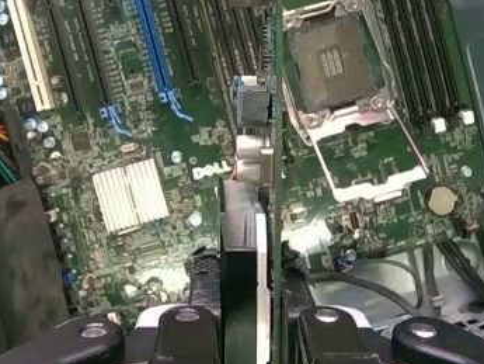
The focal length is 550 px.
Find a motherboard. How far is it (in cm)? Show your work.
Pixel: (119, 51)
Edges: (13, 144), (449, 15)
Size in pixels = sqrt((449 - 13)^2 + (144 - 15)^2) = 455 px
Actual size: about 31.1 cm
Distance from the camera = focal length * actual size / size in pixels = 550 * 31.1 / 455 = 37.6 cm
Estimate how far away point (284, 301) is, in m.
0.12
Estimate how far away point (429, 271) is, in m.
0.40
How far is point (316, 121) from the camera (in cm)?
38.1
